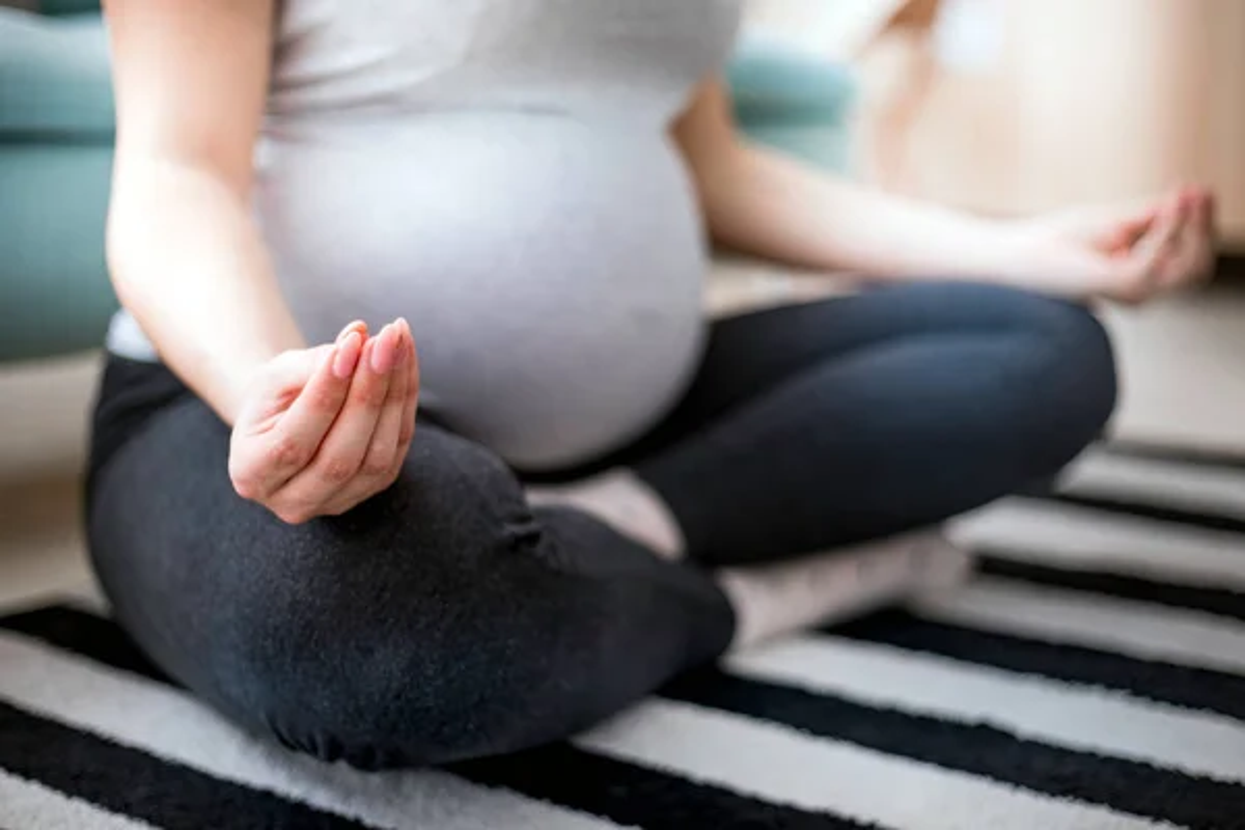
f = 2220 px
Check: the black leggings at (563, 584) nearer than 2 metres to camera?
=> Yes.
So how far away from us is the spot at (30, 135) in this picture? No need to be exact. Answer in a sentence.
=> The spot at (30, 135) has a depth from the camera of 1.9 metres.
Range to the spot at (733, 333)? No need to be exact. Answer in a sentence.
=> Looking through the camera, the spot at (733, 333) is about 1.9 metres away.
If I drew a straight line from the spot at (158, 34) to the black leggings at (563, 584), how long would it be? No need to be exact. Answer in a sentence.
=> The Euclidean distance from the spot at (158, 34) to the black leggings at (563, 584) measures 0.4 metres.
